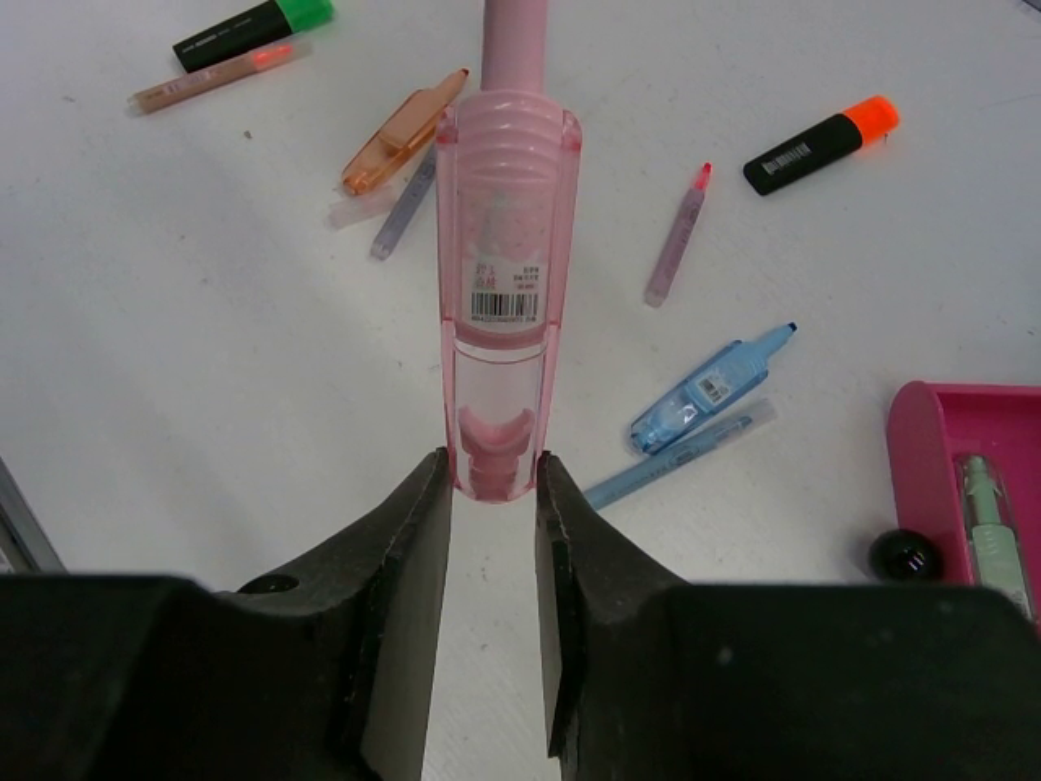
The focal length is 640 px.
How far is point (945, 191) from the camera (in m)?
0.398
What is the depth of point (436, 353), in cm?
35.1
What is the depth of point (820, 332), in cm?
36.2
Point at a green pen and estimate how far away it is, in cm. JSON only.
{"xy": [996, 552], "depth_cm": 29.9}
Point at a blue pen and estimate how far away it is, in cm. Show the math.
Position in the image: (736, 370)
Edges: (700, 366), (730, 406)
Size in the image = √((730 - 700)² + (406 - 366)²) = 50 px
Physical size ≈ 2.6 cm
Depth = focal length × physical size / size in the image = 640 × 2.6 / 50 = 33.3 cm
